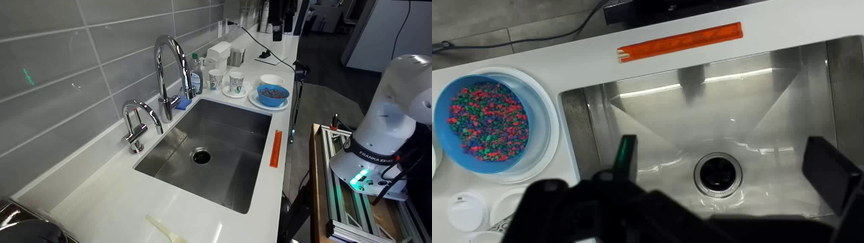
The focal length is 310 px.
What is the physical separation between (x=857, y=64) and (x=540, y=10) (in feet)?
4.554

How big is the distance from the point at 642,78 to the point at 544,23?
3.233 ft

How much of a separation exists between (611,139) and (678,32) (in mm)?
340

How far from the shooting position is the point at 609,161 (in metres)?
0.787

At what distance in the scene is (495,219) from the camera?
2.180ft

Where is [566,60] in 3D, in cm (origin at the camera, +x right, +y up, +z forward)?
(-15.0, 11.3, 57.9)

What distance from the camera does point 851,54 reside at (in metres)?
0.555

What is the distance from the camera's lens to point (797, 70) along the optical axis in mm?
680

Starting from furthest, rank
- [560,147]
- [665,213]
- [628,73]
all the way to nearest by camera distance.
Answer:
1. [560,147]
2. [628,73]
3. [665,213]

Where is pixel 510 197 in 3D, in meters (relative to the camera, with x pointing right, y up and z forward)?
(-0.278, -0.153, 0.649)

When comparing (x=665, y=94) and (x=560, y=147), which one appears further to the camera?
(x=665, y=94)

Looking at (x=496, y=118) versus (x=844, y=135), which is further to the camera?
(x=844, y=135)

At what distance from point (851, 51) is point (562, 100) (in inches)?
21.53

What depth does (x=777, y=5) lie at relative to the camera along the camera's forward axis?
20.26 inches

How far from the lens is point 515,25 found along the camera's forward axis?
5.059ft

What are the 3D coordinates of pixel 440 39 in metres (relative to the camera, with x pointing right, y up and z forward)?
(-1.045, 0.413, 1.609)

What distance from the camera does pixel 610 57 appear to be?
0.568 m

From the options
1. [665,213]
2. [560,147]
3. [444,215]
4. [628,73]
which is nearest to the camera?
[665,213]

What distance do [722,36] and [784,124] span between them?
29.9 centimetres

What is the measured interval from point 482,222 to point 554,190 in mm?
647

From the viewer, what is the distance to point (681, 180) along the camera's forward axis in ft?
2.541

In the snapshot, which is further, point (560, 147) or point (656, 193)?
point (560, 147)

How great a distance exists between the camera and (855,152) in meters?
0.614
